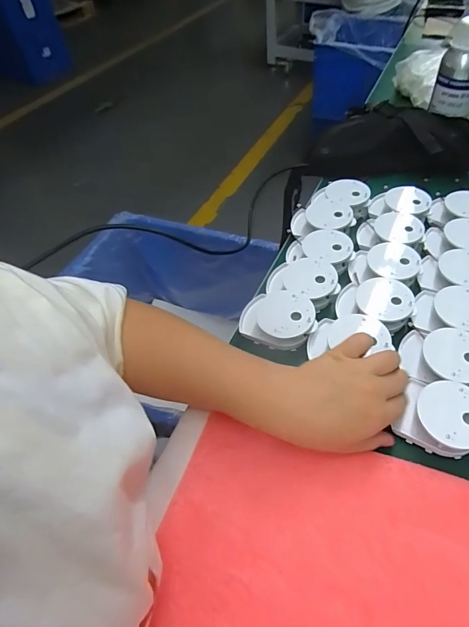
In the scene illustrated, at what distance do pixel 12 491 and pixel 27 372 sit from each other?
2.33 inches

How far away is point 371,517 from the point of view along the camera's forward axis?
11.28 inches

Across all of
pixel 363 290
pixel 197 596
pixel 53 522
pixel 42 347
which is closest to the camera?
pixel 53 522

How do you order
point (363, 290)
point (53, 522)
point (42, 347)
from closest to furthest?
point (53, 522) < point (42, 347) < point (363, 290)

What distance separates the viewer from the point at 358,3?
1.90m

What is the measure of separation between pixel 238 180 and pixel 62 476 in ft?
5.81

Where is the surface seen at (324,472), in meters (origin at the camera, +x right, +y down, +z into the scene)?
(0.079, 0.135, 0.312)

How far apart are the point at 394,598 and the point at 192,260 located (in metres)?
0.75

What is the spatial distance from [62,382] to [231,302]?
664 millimetres

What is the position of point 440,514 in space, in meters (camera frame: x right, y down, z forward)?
(0.166, 0.160, 0.281)

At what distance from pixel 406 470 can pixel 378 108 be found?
0.60 metres

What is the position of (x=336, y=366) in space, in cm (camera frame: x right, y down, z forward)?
(8.4, 4.3, 29.7)

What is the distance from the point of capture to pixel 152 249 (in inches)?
35.49

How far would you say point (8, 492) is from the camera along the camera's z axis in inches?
7.28

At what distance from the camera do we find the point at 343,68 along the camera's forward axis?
1.57 metres

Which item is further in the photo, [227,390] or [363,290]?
[363,290]

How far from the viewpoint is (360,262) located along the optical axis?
1.554 feet

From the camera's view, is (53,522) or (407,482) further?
(407,482)

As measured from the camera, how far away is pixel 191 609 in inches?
10.65

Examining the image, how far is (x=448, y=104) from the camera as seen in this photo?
59.2 centimetres

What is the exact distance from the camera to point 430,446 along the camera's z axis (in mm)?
318
